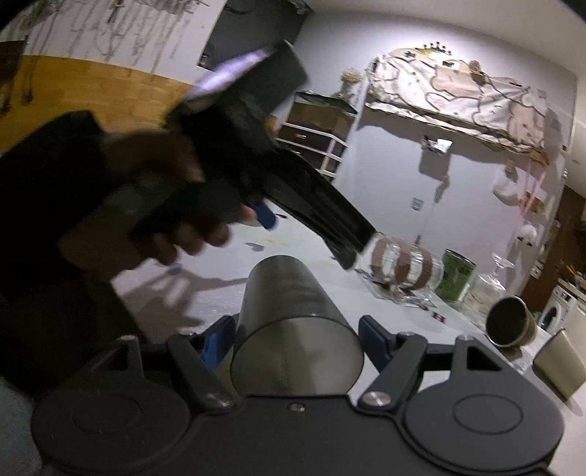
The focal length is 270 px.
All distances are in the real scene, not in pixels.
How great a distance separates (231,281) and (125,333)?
133mm

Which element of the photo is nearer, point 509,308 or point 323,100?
point 509,308

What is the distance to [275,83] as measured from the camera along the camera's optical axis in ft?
0.44

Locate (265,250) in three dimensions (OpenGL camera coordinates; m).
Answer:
(-0.047, 0.006, -0.383)

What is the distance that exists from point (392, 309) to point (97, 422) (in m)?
0.34

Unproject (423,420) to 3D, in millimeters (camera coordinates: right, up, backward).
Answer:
(26, -35, -45)

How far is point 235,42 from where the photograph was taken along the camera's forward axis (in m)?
1.14

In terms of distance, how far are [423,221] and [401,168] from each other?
10.99 inches

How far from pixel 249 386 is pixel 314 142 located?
4.220 ft

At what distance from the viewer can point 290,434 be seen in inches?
1.80

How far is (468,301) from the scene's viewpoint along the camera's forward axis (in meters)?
0.40

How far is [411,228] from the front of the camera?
123.9cm

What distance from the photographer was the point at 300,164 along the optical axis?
0.511 feet

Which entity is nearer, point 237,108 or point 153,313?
point 237,108

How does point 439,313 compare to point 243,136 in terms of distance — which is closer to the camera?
point 243,136

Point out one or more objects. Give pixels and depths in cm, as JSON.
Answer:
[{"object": "worktop", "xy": [205, 293], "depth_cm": 23.6}, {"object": "green tin", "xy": [457, 274], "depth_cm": 43.3}, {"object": "overturned tan cup", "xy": [511, 321], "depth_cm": 33.4}, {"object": "grey metal cup", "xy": [293, 315], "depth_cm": 10.6}]

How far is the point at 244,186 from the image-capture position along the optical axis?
17.0 cm

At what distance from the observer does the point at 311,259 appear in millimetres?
412
